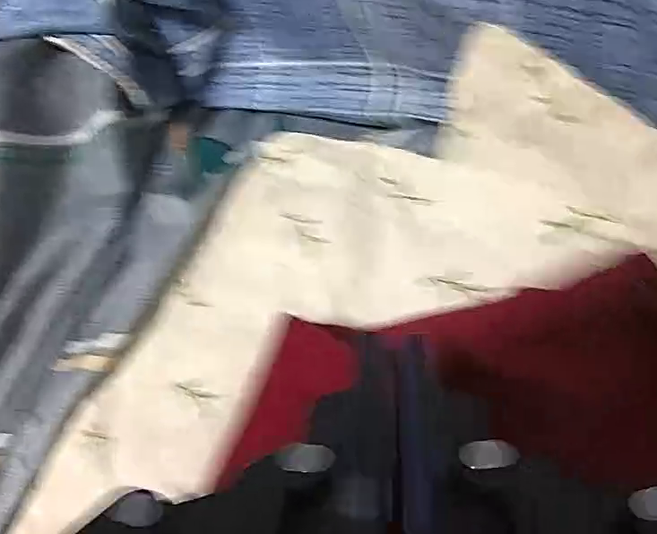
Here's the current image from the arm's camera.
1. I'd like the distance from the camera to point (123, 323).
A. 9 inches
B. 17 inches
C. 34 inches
A.
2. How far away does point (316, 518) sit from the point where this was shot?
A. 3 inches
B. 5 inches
A.
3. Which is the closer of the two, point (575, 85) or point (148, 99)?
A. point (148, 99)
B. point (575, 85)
B.
